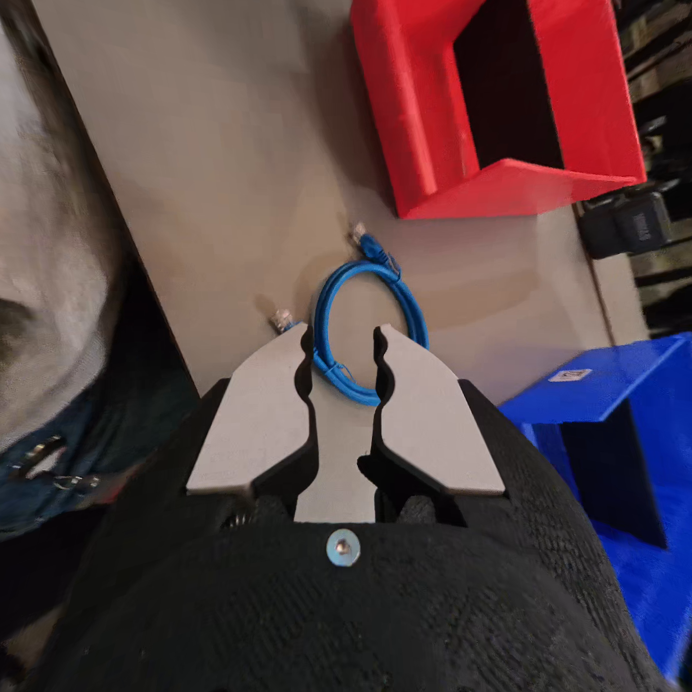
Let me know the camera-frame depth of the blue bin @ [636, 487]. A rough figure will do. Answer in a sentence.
From where the picture was taken, the blue bin @ [636, 487] is about 31 centimetres away.

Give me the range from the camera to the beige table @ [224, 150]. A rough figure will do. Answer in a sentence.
The depth of the beige table @ [224, 150] is 20 centimetres.

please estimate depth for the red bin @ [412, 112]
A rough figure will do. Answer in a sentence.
The camera sees the red bin @ [412, 112] at a depth of 22 centimetres.

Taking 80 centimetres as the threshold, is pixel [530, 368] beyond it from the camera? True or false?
false

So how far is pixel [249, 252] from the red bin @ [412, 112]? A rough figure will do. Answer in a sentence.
Pixel [249, 252] and the red bin @ [412, 112] sit about 16 centimetres from each other.

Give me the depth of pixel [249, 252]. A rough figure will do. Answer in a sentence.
In this image, the depth of pixel [249, 252] is roughly 20 centimetres.

